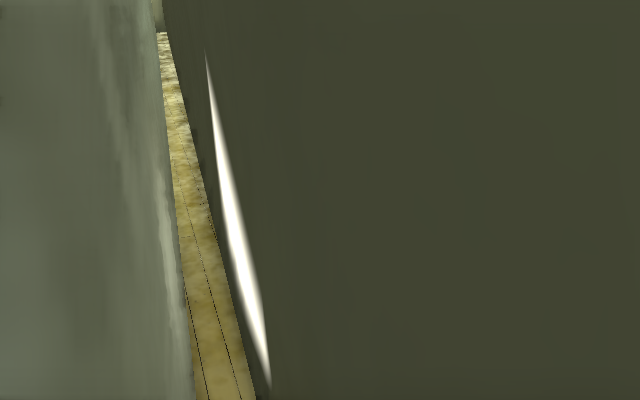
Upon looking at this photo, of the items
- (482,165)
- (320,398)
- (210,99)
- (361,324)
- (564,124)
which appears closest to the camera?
(564,124)

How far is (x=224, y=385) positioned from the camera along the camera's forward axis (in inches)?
41.18

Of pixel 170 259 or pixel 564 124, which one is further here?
pixel 170 259

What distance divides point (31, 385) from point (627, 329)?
135mm

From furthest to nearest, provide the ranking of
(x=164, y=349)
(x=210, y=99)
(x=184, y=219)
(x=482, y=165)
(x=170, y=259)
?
(x=184, y=219) → (x=210, y=99) → (x=170, y=259) → (x=164, y=349) → (x=482, y=165)

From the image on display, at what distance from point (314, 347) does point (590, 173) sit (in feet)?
0.998

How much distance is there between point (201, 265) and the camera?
1.453m

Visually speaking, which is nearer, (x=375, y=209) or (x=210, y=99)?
(x=375, y=209)

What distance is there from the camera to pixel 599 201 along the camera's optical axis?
0.093 m

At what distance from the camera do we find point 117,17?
551 mm

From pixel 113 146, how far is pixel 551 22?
311 millimetres

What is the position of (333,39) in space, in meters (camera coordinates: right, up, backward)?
(0.006, 0.074, -0.223)

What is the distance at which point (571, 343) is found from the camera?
10.6 cm

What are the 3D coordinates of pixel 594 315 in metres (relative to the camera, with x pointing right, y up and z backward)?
(0.056, -0.024, -0.099)

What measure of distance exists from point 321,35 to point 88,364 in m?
0.177

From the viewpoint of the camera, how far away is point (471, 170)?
13.3 centimetres

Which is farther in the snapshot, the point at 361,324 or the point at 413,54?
the point at 361,324

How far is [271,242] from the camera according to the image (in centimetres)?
49.3

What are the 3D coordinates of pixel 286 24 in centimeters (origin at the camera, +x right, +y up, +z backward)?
(-2.1, 10.9, -30.1)

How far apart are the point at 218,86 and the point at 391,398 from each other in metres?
0.643

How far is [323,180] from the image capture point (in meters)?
0.275

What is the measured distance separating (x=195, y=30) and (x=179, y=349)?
70.1 centimetres

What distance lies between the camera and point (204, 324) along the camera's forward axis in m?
1.220
